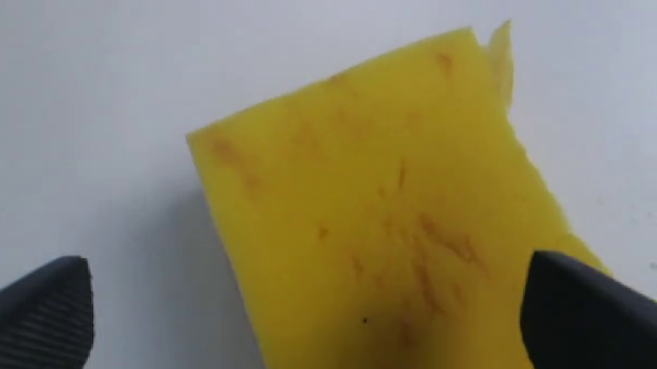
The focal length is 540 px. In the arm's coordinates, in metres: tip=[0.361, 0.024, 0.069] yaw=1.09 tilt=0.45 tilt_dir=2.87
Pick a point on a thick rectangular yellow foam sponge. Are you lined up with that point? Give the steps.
Thick rectangular yellow foam sponge: at (393, 261)
Going straight down, the gripper lands at: (321, 291)
Gap right in the picture ≈ 0.020 m
Gap up in the picture ≈ 0.008 m
Picture right, in the arm's axes = (cos(yaw), sin(yaw)) = (cos(1.09), sin(1.09)) = (0.462, 0.887)
Picture up, in the arm's axes = (-sin(yaw), cos(yaw)) = (-0.887, 0.462)
Move = gap right * picture right + gap up * picture up = 0.020 * (0.462, 0.887) + 0.008 * (-0.887, 0.462) = (0.002, 0.021) m
Target = tip + move = (0.361, 0.024) + (0.002, 0.021) = (0.363, 0.045) m
Length of the move = sqrt(0.002^2 + 0.021^2) = 0.021 m
Lined up (within 0.02 m)? 0.021 >= 0.02, so no
